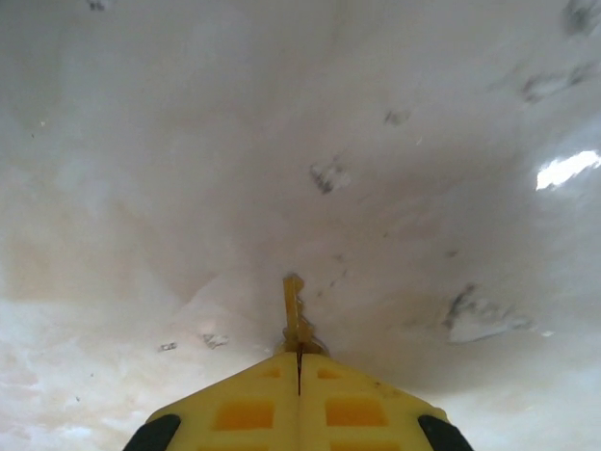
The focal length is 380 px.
From the viewpoint of this photo, the small brass key at (294, 314) is 8.9 cm away.
Relative to the camera, point (483, 248) sits at a depth of 7.2 cm.
The distance from the camera to point (96, 331) is 10.9 cm.
The segment joining the small brass key at (294, 314) and point (86, 27) has a length of 7.3 cm.
The estimated depth of point (86, 27) from the camera is 7.3 cm.
Point (406, 180) sits 7.0 cm from the camera.
